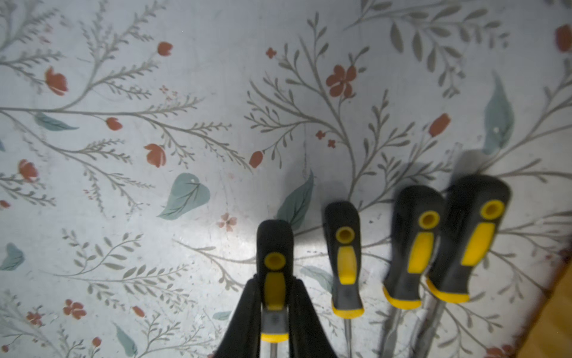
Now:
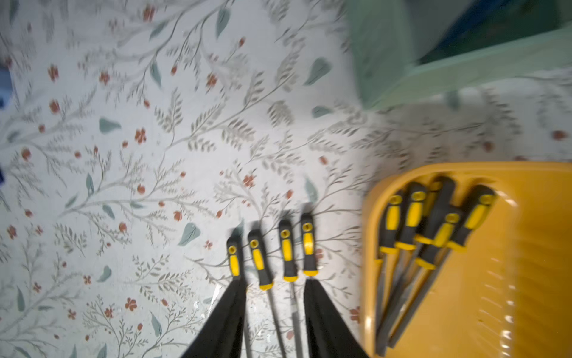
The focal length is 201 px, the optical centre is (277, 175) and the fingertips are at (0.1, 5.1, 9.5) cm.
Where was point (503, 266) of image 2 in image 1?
out of view
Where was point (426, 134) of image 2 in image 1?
out of view
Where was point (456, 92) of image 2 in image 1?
out of view
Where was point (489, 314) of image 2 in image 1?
out of view
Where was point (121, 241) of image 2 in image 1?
[32, 199]
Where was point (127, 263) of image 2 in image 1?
[54, 243]
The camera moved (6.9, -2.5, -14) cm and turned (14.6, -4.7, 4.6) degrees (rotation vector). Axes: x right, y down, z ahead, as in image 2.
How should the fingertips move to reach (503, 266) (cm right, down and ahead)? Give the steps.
In image 1: out of view, so can't triangulate
Depth ≈ 19.8 cm
Right of the camera ≈ 22.5 cm
Down from the camera ≈ 8.4 cm
Offset = (right, down, depth) - fingertips = (22.5, 8.4, 19.8) - (0.1, 5.1, 9.5) = (22.4, 3.3, 10.3) cm
If I closed now, would that point be between the fingertips? no
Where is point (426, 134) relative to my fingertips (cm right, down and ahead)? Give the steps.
In image 1: out of view, so can't triangulate
Depth ≈ 20.8 cm
Right of the camera ≈ 15.5 cm
Down from the camera ≈ -3.9 cm
Offset = (right, down, depth) - fingertips = (15.5, -3.9, 20.8) - (0.1, 5.1, 9.5) = (15.4, -9.0, 11.3) cm
If I closed now, would that point be between the fingertips? no
